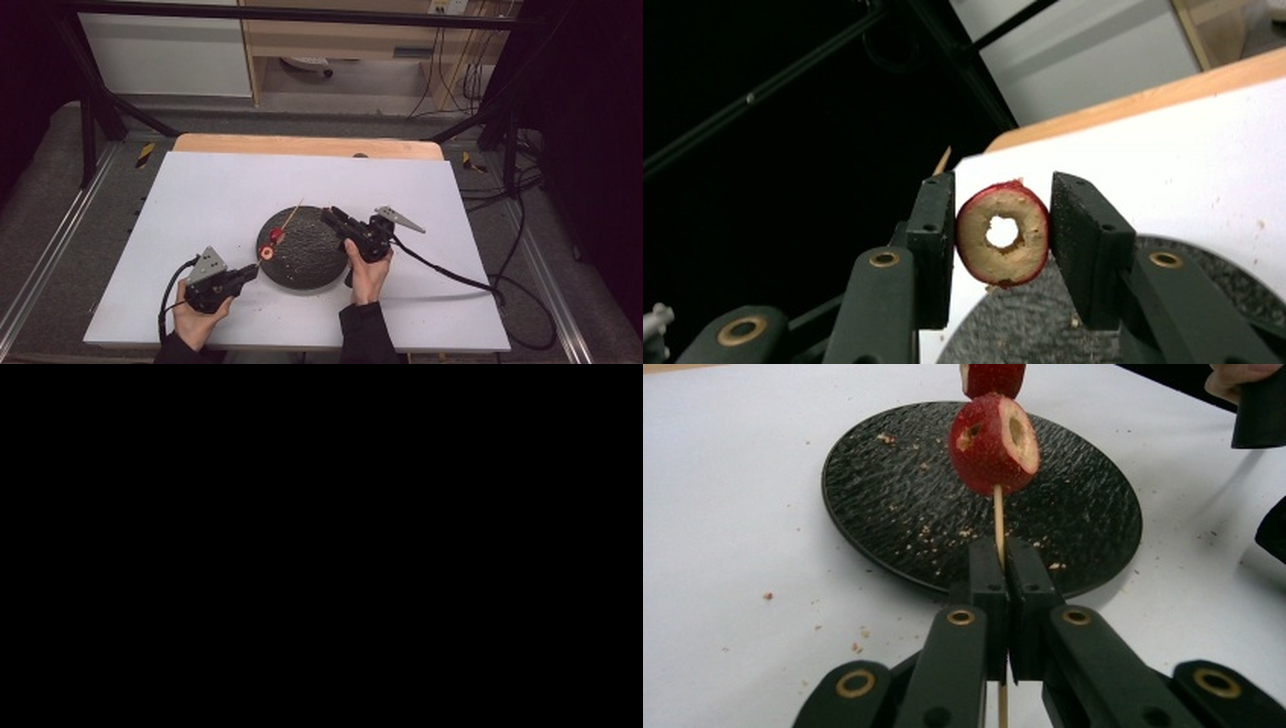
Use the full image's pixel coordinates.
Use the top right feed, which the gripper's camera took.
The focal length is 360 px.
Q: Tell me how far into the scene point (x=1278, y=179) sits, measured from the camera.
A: 0.22 meters
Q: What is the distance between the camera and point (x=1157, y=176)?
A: 0.29 meters
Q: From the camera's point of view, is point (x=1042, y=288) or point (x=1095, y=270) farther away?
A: Point (x=1042, y=288)
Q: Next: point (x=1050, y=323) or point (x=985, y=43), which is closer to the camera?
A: Point (x=1050, y=323)
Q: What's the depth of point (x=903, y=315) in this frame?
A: 0.06 meters
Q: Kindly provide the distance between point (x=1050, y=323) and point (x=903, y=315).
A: 0.20 meters
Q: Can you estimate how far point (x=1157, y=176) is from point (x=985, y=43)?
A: 1.24 meters
